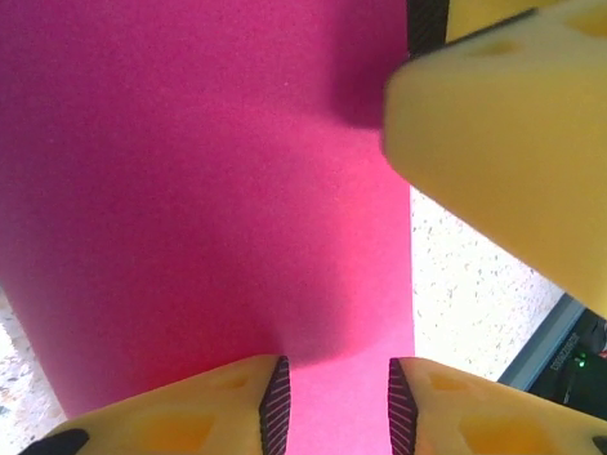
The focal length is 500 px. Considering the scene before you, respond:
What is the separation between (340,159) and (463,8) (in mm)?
42

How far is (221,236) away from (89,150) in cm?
2.3

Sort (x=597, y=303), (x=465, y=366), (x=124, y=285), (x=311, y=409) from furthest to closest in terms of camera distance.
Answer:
(x=465, y=366) > (x=311, y=409) > (x=124, y=285) > (x=597, y=303)

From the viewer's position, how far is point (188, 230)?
7.7 centimetres

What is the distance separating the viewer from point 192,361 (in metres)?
0.087

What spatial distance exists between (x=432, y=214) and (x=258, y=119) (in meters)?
0.159

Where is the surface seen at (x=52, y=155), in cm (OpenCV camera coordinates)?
(-3.3, -1.0, 6.8)

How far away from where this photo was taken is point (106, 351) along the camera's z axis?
0.084 m

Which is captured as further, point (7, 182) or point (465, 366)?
point (465, 366)

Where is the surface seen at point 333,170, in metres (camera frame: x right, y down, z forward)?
(0.005, -0.009, 0.081)

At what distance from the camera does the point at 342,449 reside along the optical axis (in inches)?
4.29

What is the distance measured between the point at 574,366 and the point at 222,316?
39.6cm

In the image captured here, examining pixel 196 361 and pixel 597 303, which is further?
pixel 196 361

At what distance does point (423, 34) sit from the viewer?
0.095 metres

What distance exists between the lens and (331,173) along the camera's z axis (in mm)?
81

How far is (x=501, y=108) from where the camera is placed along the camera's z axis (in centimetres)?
5.5

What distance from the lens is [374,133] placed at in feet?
0.268

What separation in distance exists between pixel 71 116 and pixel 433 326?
212 millimetres

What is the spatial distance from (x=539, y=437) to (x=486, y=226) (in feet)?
0.092

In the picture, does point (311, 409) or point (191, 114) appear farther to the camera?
point (311, 409)

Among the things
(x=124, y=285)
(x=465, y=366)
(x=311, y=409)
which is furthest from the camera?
(x=465, y=366)

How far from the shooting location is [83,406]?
0.298 ft

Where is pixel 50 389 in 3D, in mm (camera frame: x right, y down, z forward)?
(-59, 38, 122)
